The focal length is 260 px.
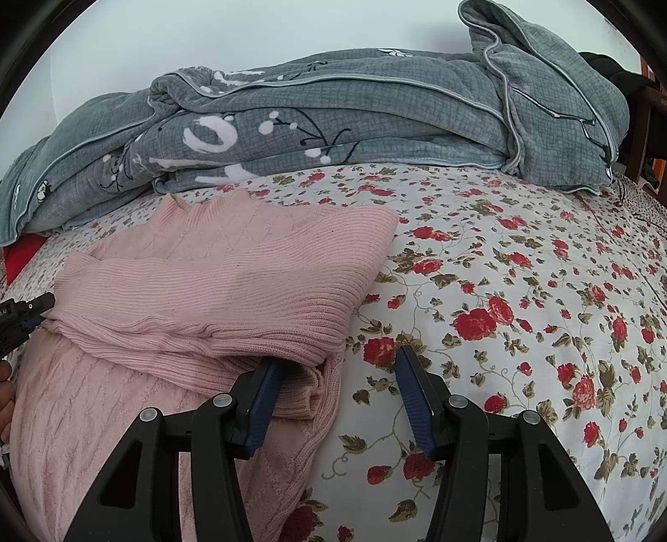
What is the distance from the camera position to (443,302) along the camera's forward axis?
0.469 ft

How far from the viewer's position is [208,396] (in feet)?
0.340

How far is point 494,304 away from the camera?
13.5 cm

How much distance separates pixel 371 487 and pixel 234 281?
0.129 m

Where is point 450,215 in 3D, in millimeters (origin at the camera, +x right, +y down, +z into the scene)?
(111, -54, 230)

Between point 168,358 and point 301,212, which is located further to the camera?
point 301,212

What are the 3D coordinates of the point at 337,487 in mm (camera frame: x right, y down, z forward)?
(1, 80, 73)

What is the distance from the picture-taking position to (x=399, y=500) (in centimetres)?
6.6

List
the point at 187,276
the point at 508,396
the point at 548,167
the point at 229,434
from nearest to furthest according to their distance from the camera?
the point at 229,434 → the point at 508,396 → the point at 187,276 → the point at 548,167

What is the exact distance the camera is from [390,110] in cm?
30.0

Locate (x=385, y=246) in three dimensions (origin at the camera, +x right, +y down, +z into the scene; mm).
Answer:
(32, -16, 162)

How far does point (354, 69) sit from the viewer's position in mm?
296

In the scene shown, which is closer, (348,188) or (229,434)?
(229,434)

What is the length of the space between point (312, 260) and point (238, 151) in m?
0.286

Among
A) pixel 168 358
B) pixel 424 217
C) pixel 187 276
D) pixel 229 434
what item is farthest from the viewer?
pixel 424 217

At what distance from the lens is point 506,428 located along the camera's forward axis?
0.194ft

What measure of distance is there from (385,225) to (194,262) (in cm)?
14.1

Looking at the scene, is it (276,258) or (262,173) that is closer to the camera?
(276,258)

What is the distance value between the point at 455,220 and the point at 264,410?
0.719 ft

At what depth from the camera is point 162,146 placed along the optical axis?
0.326 metres

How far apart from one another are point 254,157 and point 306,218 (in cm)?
19.2

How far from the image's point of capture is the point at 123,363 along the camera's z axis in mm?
117

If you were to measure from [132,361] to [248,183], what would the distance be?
29.4 cm
